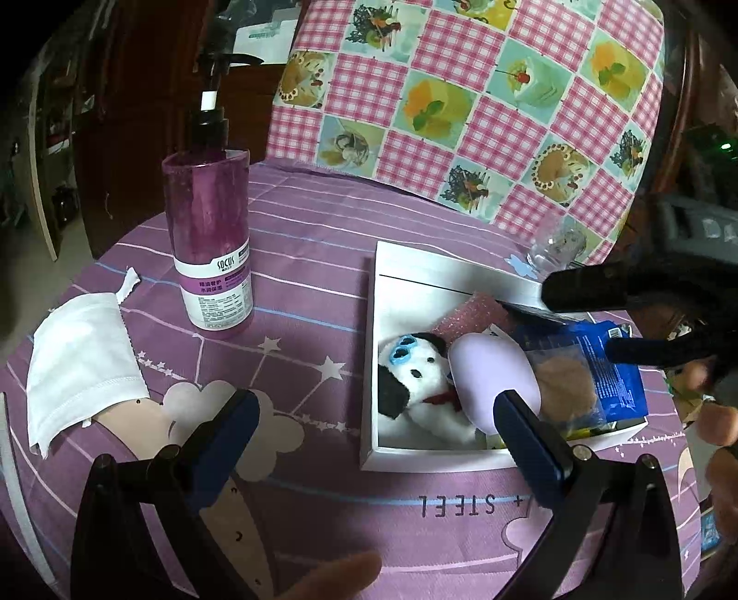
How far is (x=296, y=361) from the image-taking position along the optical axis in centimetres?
19.3

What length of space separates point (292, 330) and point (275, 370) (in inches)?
1.59

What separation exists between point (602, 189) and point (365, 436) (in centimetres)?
56.9

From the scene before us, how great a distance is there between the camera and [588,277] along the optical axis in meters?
0.083

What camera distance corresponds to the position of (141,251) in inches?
9.35

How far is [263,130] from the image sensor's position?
1.533 ft

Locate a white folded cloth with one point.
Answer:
[78, 364]

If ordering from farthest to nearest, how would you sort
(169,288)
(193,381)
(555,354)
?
(169,288) > (555,354) > (193,381)

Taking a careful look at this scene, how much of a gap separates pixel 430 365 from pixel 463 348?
0.025 metres

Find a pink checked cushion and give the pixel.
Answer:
(461, 93)

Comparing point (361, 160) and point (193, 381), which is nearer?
point (193, 381)

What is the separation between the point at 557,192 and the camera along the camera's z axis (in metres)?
0.412

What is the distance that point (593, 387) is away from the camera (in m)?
0.157

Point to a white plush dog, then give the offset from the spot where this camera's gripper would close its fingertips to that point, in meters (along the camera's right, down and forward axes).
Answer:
[415,383], offset (0.023, 0.008, 0.028)

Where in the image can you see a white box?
(369, 350)

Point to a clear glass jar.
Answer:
(553,249)

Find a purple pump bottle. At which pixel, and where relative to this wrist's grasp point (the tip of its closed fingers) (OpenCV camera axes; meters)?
(212, 240), offset (-0.094, -0.075, 0.011)

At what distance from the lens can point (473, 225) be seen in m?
0.473

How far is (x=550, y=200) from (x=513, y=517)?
1.684 feet

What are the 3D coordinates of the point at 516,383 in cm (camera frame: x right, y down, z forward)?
(8.1, 4.2, 14.4)

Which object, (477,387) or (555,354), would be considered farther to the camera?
(555,354)

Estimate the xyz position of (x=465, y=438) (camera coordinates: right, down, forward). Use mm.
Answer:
(54, 78, 152)

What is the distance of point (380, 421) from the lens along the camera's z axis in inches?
6.63
